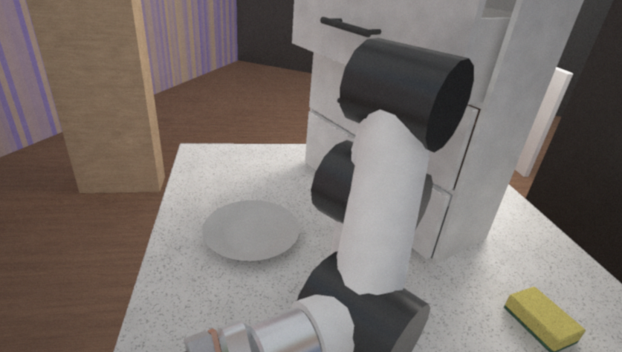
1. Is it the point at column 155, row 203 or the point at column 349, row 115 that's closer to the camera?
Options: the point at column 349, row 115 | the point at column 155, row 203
the point at column 349, row 115
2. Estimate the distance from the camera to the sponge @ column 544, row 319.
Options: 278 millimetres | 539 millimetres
539 millimetres
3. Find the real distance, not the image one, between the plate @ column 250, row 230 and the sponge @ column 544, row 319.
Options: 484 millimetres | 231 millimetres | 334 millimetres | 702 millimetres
484 millimetres
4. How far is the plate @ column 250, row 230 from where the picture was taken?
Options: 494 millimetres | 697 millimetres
697 millimetres
